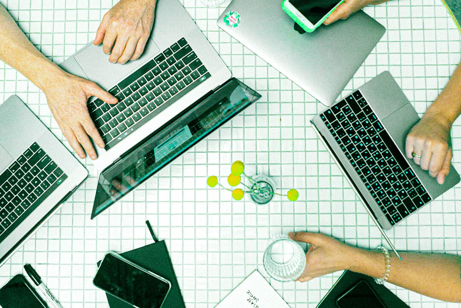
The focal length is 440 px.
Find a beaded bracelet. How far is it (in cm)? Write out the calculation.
Pixel: (387, 266)
Edge pixels: (382, 284), (385, 248)
Size in the image = sqrt((385 - 382)^2 + (284 - 248)^2) = 36 px
Actual size ≈ 6.9 cm
Depth = focal length * actual size / size in the image = 440 * 6.9 / 36 = 84.3 cm
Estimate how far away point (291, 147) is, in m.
0.89
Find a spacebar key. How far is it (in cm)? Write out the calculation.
Pixel: (394, 150)
Edge pixels: (381, 131), (406, 168)
Size in the image = sqrt((406 - 381)^2 + (168 - 131)^2) = 45 px
Actual size ≈ 8.7 cm
Depth = focal length * actual size / size in the image = 440 * 8.7 / 45 = 85.1 cm
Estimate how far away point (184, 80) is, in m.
0.86
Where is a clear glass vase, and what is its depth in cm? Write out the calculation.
Pixel: (261, 189)
Edge pixels: (261, 174), (261, 204)
Size in the image = 204 - 174 = 30 px
Actual size ≈ 5.9 cm
Depth = focal length * actual size / size in the image = 440 * 5.9 / 30 = 86.5 cm
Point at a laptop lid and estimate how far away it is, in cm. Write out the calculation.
Pixel: (171, 141)
Edge pixels: (91, 214), (246, 86)
Size in the image = sqrt((246 - 91)^2 + (214 - 86)^2) = 201 px
Actual size ≈ 37.2 cm
Depth = focal length * actual size / size in the image = 440 * 37.2 / 201 = 81.4 cm
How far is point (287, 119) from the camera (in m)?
0.89
